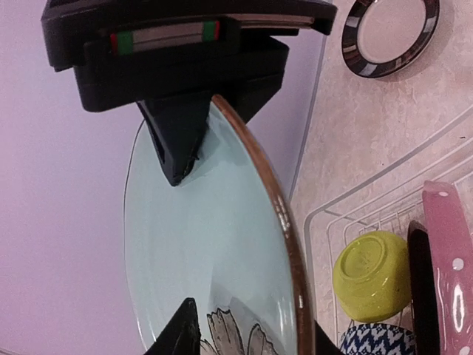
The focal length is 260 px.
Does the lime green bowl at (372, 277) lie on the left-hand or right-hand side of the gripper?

right

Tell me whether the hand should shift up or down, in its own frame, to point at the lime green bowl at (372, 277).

down

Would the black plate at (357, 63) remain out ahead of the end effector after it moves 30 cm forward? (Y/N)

Y

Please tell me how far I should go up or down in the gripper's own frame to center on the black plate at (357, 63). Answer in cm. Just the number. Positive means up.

9.4

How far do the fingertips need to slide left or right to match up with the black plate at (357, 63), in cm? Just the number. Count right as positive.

20.8

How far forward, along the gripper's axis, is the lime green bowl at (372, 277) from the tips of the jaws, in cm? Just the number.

9.4

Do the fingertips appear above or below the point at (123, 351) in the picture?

above

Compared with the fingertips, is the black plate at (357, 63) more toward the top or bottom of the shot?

top

